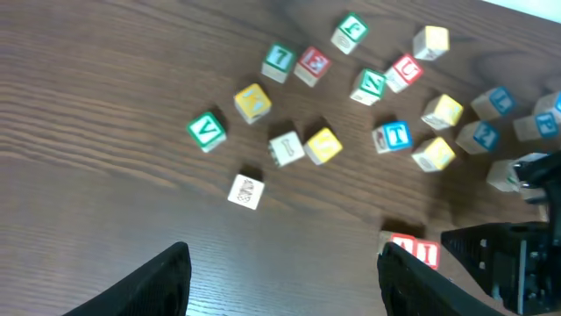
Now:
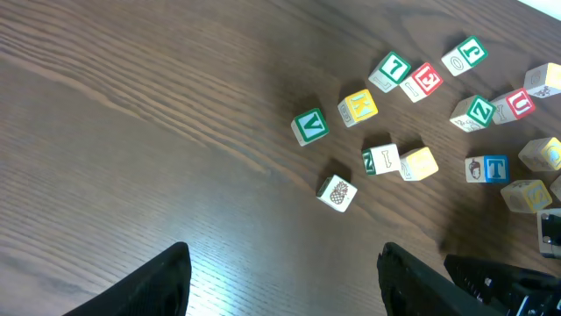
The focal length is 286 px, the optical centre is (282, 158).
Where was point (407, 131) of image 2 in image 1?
[310, 116]
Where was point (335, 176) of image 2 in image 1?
[239, 176]
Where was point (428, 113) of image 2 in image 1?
[327, 95]
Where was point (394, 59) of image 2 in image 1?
[277, 49]
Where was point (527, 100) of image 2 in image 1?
[413, 65]
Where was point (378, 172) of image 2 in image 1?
[282, 162]
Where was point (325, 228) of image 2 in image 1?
[246, 229]
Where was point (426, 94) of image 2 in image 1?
[317, 77]
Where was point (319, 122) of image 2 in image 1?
[213, 125]
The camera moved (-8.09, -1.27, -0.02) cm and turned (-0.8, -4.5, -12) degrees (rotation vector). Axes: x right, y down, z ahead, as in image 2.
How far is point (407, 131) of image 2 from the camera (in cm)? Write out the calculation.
In image 1: (310, 116)
Lens distortion: small
Without the rotation = (310, 116) rotated by (0.8, 4.5, 12) degrees = (342, 121)
Parallax in x = 342 - 407 = -65 px
Pixels from centre = 342 - 282 = 60 px
Depth = (focal length * move right - pixels from centre * move ahead) / parallax = (286 * (-8.09) - 60 * (-0.02)) / (-65) = (-2313.74 - (-1.2)) / (-65) = -2312.54 / (-65) = 35.6 cm
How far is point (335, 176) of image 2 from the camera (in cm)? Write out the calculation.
In image 1: (239, 176)
Lens distortion: small
Without the rotation = (239, 176) rotated by (0.8, 4.5, 12) degrees = (259, 165)
Parallax in x = 259 - 335 = -76 px
Pixels from centre = 259 - 282 = -23 px
Depth = (focal length * move right - pixels from centre * move ahead) / parallax = (286 * (-8.09) - (-23) * (-0.02)) / (-76) = (-2313.74 - 0.46) / (-76) = -2314.2 / (-76) = 30.4 cm
